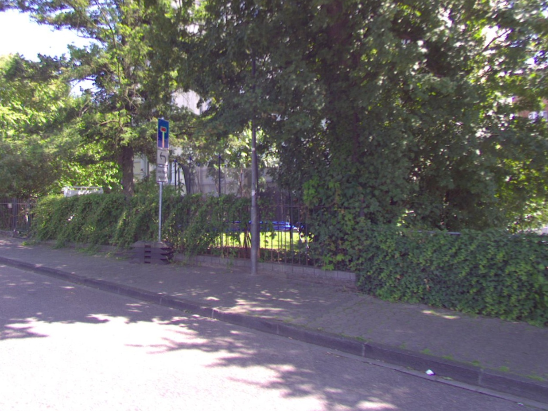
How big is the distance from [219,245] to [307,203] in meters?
2.22

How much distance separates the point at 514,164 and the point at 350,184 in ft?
10.0

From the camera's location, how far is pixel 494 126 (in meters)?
7.48

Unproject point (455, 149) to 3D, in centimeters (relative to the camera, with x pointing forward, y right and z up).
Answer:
(710, 270, 84)

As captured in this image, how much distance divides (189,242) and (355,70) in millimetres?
4837

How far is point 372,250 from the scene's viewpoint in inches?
265

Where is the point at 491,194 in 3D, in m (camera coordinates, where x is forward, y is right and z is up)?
(8.68, 3.89, 0.21)

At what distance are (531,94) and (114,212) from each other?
29.8 feet

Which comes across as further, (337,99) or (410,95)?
(410,95)

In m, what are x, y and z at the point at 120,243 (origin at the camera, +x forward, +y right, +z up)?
(9.78, -3.51, -0.86)

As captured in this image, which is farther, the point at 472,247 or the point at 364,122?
the point at 364,122

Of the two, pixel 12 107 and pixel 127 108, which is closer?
pixel 127 108

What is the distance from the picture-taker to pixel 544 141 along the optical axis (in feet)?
23.6

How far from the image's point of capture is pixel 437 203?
7.79m

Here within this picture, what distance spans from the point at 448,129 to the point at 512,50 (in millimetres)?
1281

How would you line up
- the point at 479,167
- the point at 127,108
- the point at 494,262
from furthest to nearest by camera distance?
1. the point at 127,108
2. the point at 479,167
3. the point at 494,262

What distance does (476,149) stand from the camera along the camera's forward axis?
7213mm

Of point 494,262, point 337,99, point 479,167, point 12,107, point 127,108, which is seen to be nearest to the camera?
point 494,262

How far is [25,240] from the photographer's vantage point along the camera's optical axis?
12.6 meters

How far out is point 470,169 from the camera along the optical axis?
8241mm

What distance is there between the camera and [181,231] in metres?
9.12

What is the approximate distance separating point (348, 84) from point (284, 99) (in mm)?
1060

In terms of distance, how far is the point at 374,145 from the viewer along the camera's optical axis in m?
6.87
